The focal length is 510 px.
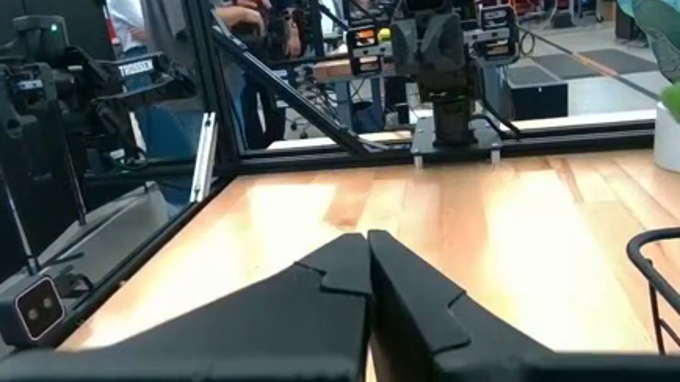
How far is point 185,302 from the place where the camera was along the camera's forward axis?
0.48m

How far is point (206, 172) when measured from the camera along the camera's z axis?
76.5 cm

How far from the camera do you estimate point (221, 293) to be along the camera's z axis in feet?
1.60

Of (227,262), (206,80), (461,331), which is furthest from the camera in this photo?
(206,80)

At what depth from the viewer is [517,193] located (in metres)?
0.64

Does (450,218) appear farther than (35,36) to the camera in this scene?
No

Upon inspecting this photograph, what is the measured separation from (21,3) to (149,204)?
4.659 ft

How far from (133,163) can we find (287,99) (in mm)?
333

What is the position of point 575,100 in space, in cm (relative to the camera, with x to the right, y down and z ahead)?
(146.0, -56.1, 320.5)

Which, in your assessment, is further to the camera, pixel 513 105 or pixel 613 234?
pixel 513 105

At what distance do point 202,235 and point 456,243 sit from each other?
0.31 meters

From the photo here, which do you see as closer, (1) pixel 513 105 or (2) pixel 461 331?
(2) pixel 461 331

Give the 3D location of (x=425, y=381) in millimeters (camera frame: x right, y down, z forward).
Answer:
(10, 24, 64)

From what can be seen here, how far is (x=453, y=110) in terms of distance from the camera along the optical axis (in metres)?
0.76

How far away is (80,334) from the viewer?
45.2 cm

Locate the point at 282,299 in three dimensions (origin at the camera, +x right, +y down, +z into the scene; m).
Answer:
(-0.008, 0.014, 0.067)

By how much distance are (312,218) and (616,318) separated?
35.4 centimetres

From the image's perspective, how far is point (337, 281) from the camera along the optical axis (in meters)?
0.07

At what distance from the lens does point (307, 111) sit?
2.644 feet

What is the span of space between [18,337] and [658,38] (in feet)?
2.44

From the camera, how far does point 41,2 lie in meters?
2.56

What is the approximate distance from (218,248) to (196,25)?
38.3cm

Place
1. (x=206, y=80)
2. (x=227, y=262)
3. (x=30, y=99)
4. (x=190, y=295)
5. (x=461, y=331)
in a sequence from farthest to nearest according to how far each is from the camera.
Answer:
(x=206, y=80)
(x=30, y=99)
(x=227, y=262)
(x=190, y=295)
(x=461, y=331)
